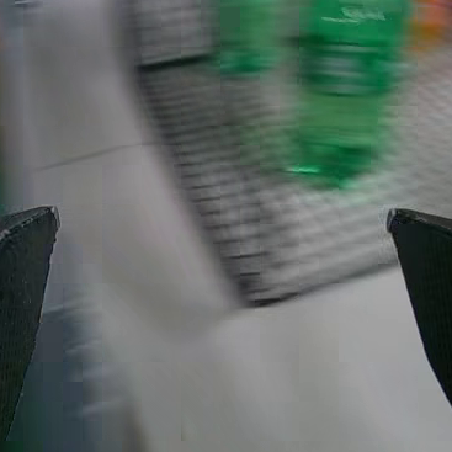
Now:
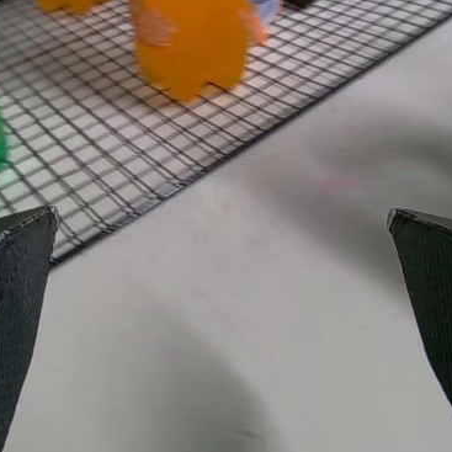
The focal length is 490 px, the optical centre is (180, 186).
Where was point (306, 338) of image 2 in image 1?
out of view
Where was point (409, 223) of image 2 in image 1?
on the gripper
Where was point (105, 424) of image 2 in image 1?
out of view
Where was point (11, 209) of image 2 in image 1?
[400, 206]
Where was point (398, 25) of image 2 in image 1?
out of view
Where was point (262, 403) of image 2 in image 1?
out of view
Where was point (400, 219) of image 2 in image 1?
on the gripper
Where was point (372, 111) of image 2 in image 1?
out of view
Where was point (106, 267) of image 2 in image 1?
out of view
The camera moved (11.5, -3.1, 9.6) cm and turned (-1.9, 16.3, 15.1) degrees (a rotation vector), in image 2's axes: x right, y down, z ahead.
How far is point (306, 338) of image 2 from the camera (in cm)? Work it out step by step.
Match in image 1: out of view, so can't triangulate
Depth: about 15.3 cm
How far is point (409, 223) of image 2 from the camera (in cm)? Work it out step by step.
Match in image 1: it moves with the camera, so can't triangulate
Depth: about 9.6 cm
